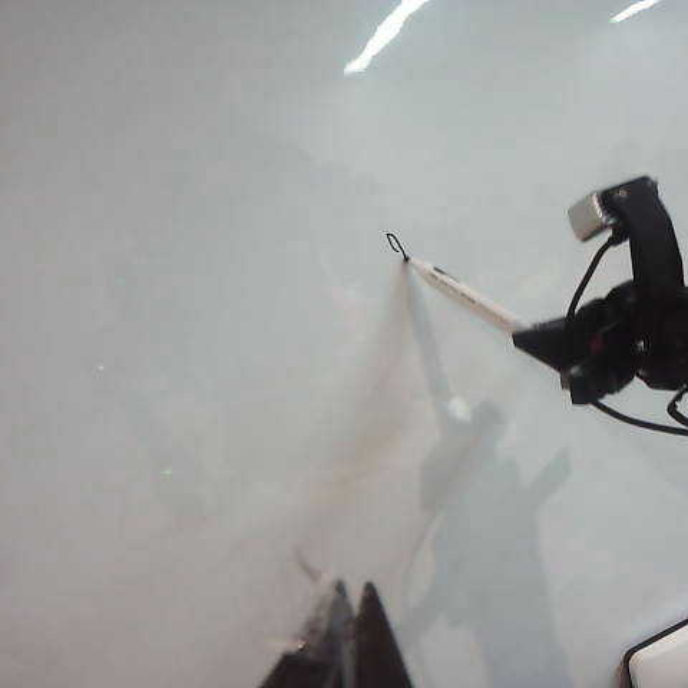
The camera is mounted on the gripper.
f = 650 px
How much approach distance remains between the fingertips and the whiteboard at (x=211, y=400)?
1: 8.5 inches
2: 13.7 inches
Answer:
2
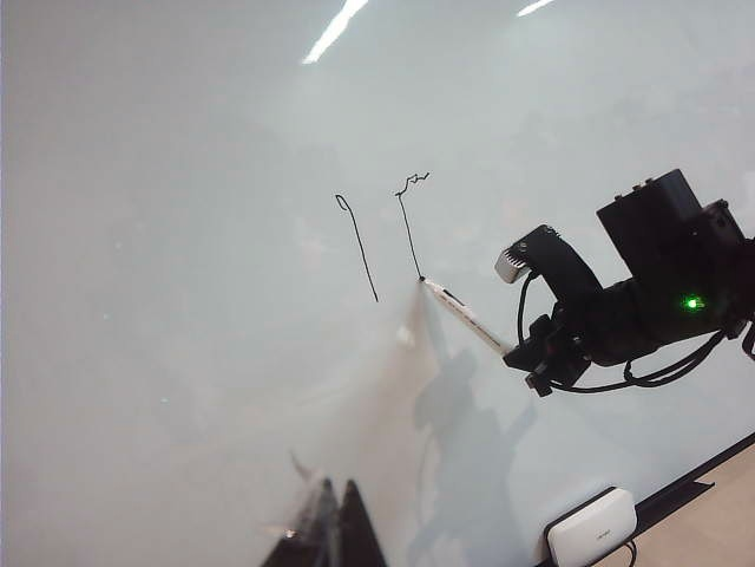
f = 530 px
How much approach distance remains between the fingertips and the whiteboard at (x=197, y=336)?
1: 13.5 inches
2: 23.8 inches
3: 41.8 inches
Answer:
1
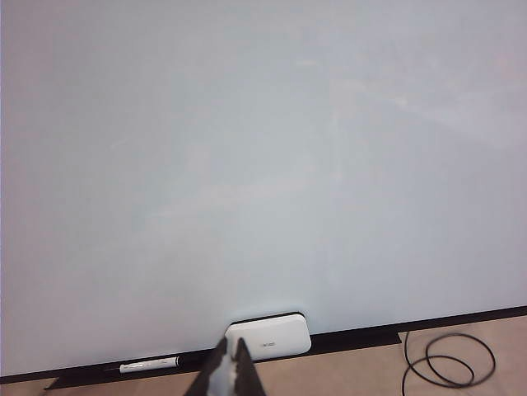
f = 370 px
How much approach distance remains between the fingertips and the whiteboard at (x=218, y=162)?
1: 15.9 inches
2: 32.0 inches
Answer:
1
